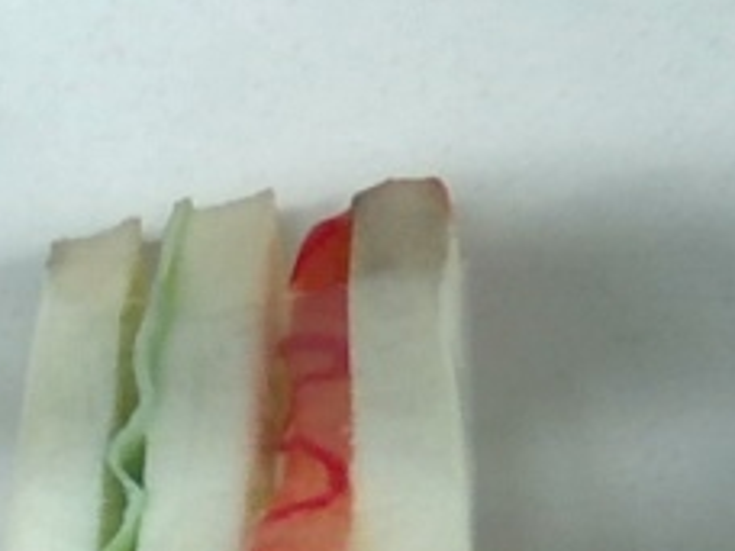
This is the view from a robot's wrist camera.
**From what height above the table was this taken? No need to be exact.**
About 18 centimeters

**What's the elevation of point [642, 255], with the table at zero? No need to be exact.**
About 0 centimeters

